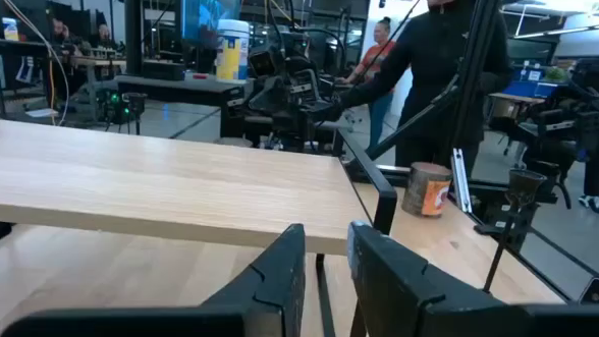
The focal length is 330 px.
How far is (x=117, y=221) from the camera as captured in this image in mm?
190

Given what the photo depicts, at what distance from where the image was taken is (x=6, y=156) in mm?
251

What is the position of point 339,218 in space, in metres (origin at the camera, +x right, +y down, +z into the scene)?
(0.026, 0.033, 0.216)

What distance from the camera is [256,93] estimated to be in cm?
59.3

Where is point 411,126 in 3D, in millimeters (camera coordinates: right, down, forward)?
(246, -92, 734)

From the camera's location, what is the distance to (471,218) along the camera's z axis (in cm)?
63.7

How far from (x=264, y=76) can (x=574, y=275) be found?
246.2 cm

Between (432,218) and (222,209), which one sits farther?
(432,218)

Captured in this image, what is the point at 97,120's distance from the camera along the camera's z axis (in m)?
4.052

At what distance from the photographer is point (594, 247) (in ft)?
8.151

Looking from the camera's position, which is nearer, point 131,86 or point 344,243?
point 344,243

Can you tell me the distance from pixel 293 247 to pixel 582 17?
5.168 metres

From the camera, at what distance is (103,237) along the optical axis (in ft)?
1.366

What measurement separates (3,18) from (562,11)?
6141mm

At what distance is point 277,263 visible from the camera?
0.075 meters

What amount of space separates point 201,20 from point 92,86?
12.580ft

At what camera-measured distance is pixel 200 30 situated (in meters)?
1.067

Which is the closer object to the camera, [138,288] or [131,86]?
[138,288]

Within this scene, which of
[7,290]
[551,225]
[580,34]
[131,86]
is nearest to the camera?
[7,290]

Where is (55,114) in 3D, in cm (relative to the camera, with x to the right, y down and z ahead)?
(-291.4, -64.5, 385.9)

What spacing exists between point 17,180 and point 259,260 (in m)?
0.222

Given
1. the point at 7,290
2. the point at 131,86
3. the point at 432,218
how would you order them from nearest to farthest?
the point at 7,290 < the point at 432,218 < the point at 131,86

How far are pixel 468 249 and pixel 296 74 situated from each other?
418 millimetres
